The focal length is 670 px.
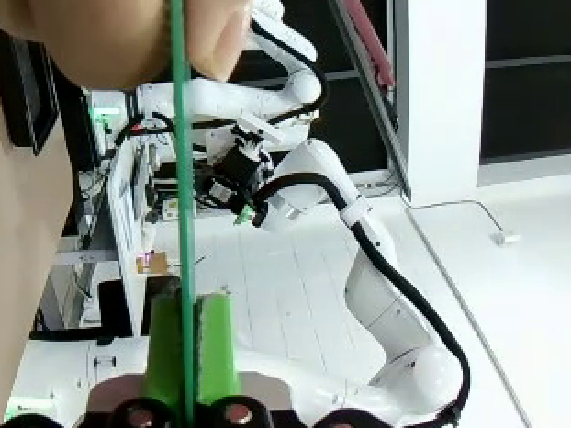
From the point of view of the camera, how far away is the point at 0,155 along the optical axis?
66.7 centimetres

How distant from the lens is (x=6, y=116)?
687 mm

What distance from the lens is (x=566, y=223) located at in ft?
15.920

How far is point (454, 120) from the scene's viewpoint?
5.041 m

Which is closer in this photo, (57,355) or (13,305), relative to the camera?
(13,305)

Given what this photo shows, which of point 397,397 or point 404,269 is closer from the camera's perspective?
point 397,397

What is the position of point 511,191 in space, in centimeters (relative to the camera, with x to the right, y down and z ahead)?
(189.4, -15.6, 536.2)

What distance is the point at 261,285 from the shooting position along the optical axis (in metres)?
4.716

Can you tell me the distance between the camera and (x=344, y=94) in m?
5.162

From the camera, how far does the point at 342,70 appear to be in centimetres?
507.7

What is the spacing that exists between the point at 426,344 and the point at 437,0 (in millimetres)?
4023

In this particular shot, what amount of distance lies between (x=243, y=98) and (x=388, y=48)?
9.931 ft

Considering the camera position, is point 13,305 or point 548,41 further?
point 548,41

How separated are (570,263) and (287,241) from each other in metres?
2.138

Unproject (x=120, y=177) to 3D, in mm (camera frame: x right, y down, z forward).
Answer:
(-545, -119, 2151)

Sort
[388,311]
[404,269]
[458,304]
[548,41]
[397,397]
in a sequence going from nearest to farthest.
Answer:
[397,397]
[388,311]
[458,304]
[404,269]
[548,41]

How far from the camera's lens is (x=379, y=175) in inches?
214.77

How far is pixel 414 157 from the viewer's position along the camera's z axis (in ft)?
16.908

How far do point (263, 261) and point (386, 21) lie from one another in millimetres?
2036

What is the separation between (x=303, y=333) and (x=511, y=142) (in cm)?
256.0

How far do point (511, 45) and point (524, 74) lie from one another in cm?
29.1

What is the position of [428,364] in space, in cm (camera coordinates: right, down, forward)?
(22.4, 23.3, 100.0)

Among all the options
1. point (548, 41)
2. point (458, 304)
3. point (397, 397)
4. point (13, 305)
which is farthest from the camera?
point (548, 41)
